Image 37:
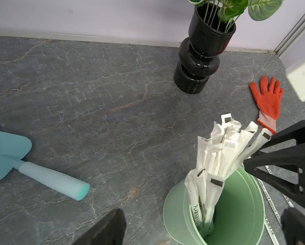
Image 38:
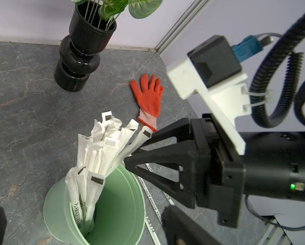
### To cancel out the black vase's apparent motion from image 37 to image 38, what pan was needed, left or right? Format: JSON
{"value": "left"}

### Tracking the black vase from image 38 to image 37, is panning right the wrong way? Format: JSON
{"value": "no"}

